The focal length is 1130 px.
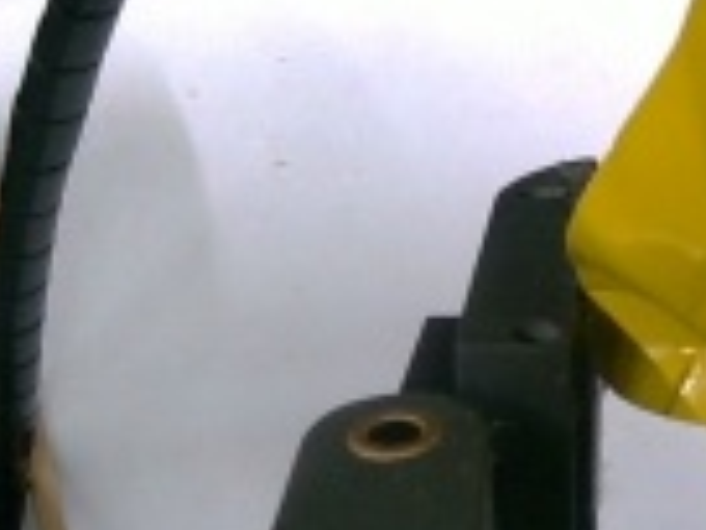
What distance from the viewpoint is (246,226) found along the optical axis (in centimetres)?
30.0

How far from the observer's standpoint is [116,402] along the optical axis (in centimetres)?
28.0

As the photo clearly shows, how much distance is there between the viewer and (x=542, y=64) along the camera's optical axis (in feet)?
0.98

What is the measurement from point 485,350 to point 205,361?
0.20 metres

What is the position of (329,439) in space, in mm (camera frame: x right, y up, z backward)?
(-1, -11, -76)

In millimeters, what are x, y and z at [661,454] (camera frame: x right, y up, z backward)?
(61, -38, -221)

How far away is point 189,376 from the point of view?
277mm

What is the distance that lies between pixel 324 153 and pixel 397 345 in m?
0.07

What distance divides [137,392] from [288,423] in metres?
0.04

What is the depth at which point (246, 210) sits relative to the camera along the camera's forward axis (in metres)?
0.30

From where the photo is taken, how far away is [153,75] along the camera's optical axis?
1.145 ft

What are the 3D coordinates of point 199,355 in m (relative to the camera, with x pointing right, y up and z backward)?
(-0.033, -0.021, -0.279)

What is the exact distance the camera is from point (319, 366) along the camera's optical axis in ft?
0.87

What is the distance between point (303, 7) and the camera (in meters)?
0.35

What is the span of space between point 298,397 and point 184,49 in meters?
0.14

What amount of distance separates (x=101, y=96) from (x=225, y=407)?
0.12 metres

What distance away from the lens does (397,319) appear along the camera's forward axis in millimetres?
266
